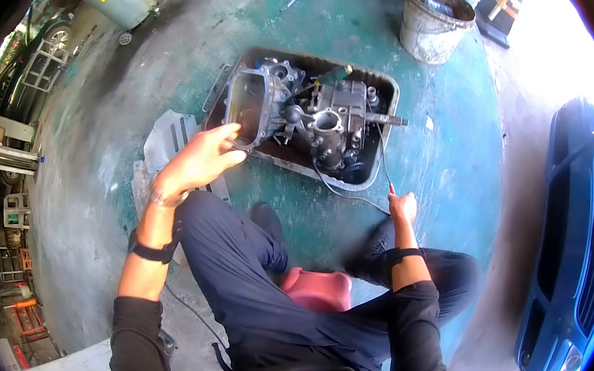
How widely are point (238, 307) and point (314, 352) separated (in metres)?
0.170

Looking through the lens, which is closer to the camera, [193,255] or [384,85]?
[193,255]

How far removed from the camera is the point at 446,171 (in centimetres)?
69.5

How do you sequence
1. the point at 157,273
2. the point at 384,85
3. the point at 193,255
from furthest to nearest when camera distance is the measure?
the point at 384,85 > the point at 193,255 > the point at 157,273

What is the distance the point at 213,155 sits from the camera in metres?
0.296

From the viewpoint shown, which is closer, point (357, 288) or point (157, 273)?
point (157, 273)

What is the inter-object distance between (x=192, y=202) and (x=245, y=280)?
18.0cm

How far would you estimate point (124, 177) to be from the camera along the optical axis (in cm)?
91.3

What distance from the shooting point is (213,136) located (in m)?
0.296

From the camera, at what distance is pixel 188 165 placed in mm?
268

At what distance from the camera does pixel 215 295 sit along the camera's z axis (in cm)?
37.1

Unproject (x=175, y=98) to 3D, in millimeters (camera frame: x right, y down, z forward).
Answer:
(-594, -440, 912)

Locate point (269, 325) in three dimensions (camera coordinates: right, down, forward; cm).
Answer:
(-5.1, 26.4, 35.6)

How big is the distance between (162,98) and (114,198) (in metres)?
0.609

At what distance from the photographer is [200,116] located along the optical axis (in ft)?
2.969

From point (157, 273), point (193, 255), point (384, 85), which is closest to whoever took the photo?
point (157, 273)

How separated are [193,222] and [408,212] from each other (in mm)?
470

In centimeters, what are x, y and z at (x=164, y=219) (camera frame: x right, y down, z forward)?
(-18.1, 4.4, 26.1)

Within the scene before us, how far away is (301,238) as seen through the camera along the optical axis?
0.762 m

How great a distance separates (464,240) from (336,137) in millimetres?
633

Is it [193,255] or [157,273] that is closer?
[157,273]

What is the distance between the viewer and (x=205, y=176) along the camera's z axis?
283mm

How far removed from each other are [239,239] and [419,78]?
0.897 metres
